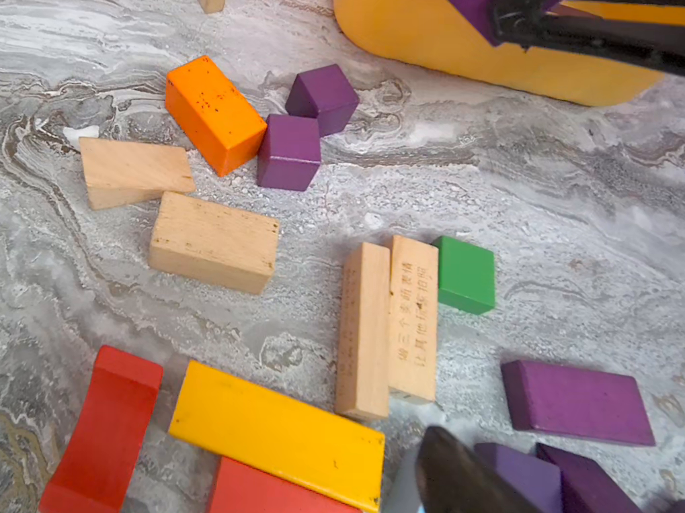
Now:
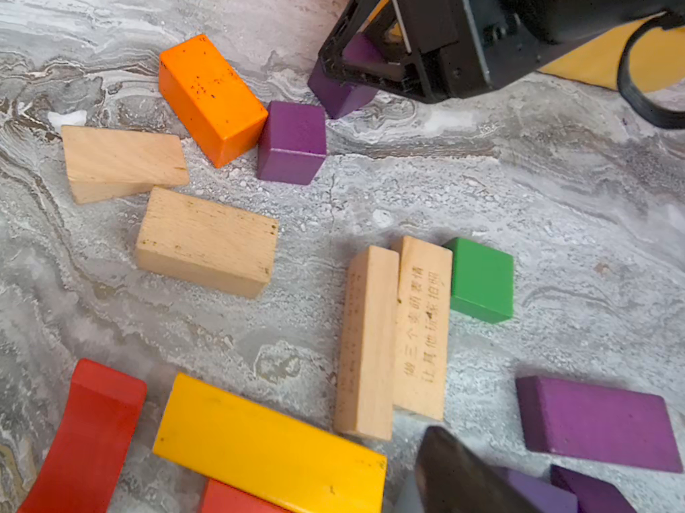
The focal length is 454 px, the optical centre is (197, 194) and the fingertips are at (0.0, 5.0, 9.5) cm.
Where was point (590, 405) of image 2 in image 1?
[569, 386]
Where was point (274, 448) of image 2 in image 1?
[281, 428]
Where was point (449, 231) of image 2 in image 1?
[435, 231]
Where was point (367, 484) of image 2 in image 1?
[367, 459]
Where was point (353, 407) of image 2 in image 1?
[352, 389]
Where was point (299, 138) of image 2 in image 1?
[296, 147]
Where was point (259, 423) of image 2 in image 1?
[267, 405]
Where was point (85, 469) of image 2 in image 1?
[108, 445]
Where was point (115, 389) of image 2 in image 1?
[136, 372]
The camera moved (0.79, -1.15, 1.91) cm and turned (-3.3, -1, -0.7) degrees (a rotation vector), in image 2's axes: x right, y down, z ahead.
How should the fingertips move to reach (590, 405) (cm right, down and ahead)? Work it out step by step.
Match in image 1: (569, 386)
Lens distortion: small
Without the rotation = (569, 386) rotated by (3.3, 1, 0.7) degrees = (572, 363)
Parallax in y = 363 - 405 = -42 px
Pixels from centre = 363 - 194 = 169 px
Depth = (focal length × move down - pixels from centre × move ahead) / parallax = (454 × (-1.15) - 169 × 1.91) / (-42) = (-522.1 - 322.79) / (-42) = -844.89 / (-42) = 20.1 cm
Right of the camera ≈ 17.5 cm
Down from the camera ≈ 8.8 cm
From the fingertips = (right, down, depth) - fingertips = (17.5, 8.8, 20.1) - (0.0, 5.0, 9.5) = (17.5, 3.8, 10.6) cm
Would closing now pinch that exact spot? no
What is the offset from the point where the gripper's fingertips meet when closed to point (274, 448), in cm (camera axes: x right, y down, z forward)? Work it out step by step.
Match in image 1: (281, 428)
Lens distortion: small
Without the rotation = (281, 428) rotated by (3.3, 1, 0.7) degrees = (284, 398)
Parallax in y = 398 - 448 = -50 px
Pixels from centre = 398 - 194 = 204 px
Depth = (focal length × move down - pixels from centre × move ahead) / parallax = (454 × (-1.15) - 204 × 1.91) / (-50) = (-522.1 - 389.64) / (-50) = -911.74 / (-50) = 18.2 cm
Right of the camera ≈ 3.1 cm
Down from the camera ≈ 9.6 cm
From the fingertips = (right, down, depth) - fingertips = (3.1, 9.6, 18.2) - (0.0, 5.0, 9.5) = (3.1, 4.6, 8.7) cm
Would closing now pinch that exact spot? no
